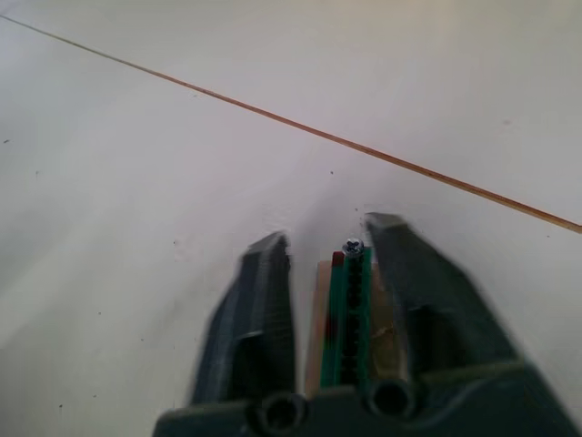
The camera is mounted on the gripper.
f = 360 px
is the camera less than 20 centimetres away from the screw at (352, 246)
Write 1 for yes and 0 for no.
1
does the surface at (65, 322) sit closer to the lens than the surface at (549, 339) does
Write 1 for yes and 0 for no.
0
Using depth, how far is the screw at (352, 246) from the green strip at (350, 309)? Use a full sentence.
In the real scene, the screw at (352, 246) and the green strip at (350, 309) are separated by 1.9 centimetres, point to point.
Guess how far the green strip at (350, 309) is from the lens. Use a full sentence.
The camera sees the green strip at (350, 309) at a depth of 10.4 centimetres.
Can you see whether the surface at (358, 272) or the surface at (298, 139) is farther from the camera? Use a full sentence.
Ranking the surface at (358, 272) and the surface at (298, 139) by depth, the farther comes out as the surface at (298, 139).
